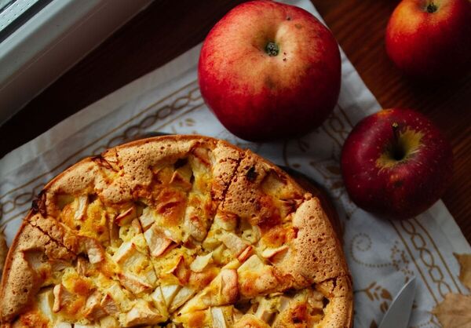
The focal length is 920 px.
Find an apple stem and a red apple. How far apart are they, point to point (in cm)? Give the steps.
Apple stem: at (396, 143), depth: about 57.3 cm
Red apple: at (396, 163), depth: about 56.7 cm
Gap in the image plane: about 1.3 cm
Depth gap = 57.3 - 56.7 = 0.6 cm
Total distance = sqrt(gap in the image plane^2 + depth gap^2) = sqrt(1.3^2 + 0.6^2) = 1.4 cm
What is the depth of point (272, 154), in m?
0.612
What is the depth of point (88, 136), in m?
0.610
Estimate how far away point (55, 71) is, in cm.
60.9
